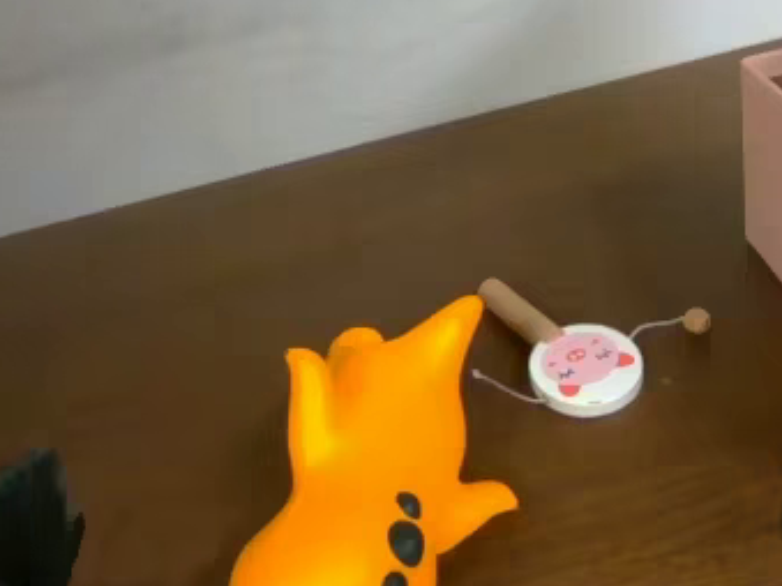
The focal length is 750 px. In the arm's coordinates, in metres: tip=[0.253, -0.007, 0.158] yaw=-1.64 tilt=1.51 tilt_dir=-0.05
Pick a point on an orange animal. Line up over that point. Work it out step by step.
Orange animal: pixel (335, 566)
Spot straight below the gripper: below the picture
Error right in the picture ≈ -0.054 m
Error up in the picture ≈ 0.068 m
Picture right, in the arm's axes = (cos(yaw), sin(yaw)) = (cos(-1.64), sin(-1.64)) = (-0.069, -0.998)
Picture up, in the arm's axes = (-sin(yaw), cos(yaw)) = (0.998, -0.069)
Move = error right × picture right + error up × picture up = -0.054 × (-0.069, -0.998) + 0.068 × (0.998, -0.069) = (0.072, 0.049) m
Target = tip + move = (0.253, -0.007) + (0.072, 0.049) = (0.325, 0.042) m
Length of the move = √(0.072² + 0.049²) = 0.087 m
Lined up before the move (within 0.02 m)? 0.087 ≥ 0.02, so no
